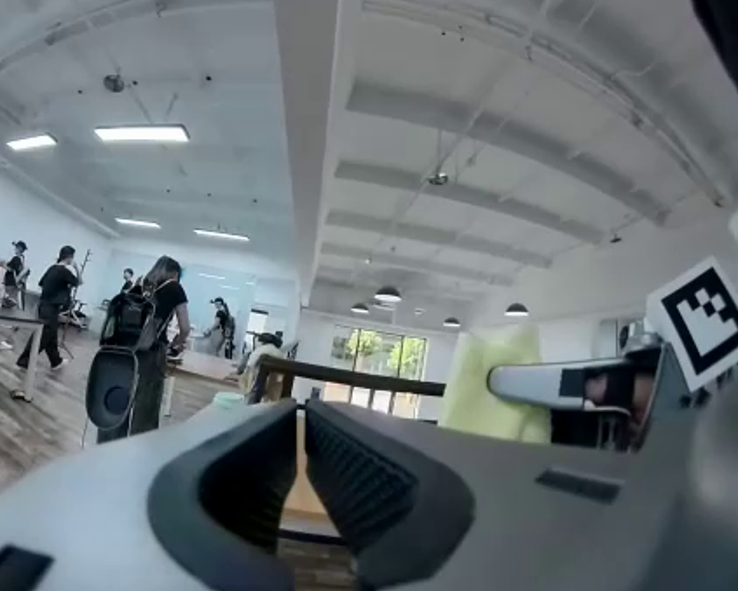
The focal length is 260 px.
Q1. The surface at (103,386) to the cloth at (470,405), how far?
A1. 167 cm

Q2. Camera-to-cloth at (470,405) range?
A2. 22 cm

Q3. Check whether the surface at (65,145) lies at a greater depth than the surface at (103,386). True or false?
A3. True

